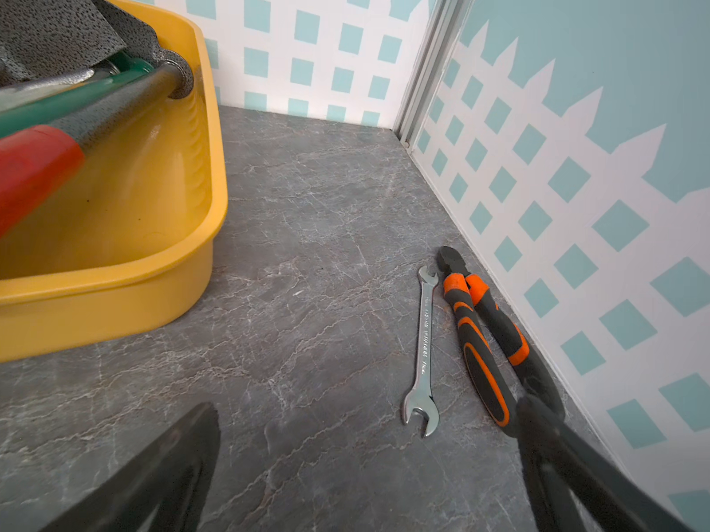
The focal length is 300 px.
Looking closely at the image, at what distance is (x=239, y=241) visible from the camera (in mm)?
244

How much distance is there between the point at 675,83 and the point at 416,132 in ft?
1.090

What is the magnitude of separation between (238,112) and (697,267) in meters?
0.458

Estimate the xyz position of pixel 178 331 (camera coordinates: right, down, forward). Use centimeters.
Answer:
(-10.8, 3.8, 18.8)

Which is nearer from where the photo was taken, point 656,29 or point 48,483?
point 48,483

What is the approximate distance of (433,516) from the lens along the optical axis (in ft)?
0.533

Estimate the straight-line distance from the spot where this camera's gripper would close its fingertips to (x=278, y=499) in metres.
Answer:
0.090

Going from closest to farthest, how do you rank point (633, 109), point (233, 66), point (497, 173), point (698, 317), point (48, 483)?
point (48, 483) < point (698, 317) < point (633, 109) < point (497, 173) < point (233, 66)

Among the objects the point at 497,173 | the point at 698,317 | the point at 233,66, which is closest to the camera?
the point at 698,317

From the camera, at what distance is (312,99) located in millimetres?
445

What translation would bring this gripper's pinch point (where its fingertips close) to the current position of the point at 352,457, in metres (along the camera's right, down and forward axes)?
(-0.004, 0.052, 0.073)

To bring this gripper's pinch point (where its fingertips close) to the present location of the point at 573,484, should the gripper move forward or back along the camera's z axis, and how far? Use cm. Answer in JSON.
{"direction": "back", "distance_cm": 2.6}

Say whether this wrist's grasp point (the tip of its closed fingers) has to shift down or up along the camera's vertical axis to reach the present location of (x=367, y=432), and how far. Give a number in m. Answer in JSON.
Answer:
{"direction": "down", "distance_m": 0.044}

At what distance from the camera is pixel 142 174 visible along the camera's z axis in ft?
0.844

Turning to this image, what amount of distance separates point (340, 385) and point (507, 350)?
0.133m

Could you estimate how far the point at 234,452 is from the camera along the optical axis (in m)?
0.158

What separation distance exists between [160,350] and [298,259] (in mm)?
109

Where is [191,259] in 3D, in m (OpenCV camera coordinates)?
(-0.081, -0.003, 0.151)

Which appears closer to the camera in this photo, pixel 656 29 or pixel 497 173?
pixel 656 29

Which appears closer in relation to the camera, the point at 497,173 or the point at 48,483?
the point at 48,483

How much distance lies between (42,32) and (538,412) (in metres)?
0.434

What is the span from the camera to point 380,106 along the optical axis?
0.482 metres

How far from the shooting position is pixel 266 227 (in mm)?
262

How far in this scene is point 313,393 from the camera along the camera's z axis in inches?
7.34

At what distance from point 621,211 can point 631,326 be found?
0.297 feet

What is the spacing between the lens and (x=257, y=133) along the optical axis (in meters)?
0.353

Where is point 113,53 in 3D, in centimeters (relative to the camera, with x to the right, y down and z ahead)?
(-22.5, -18.6, 28.0)
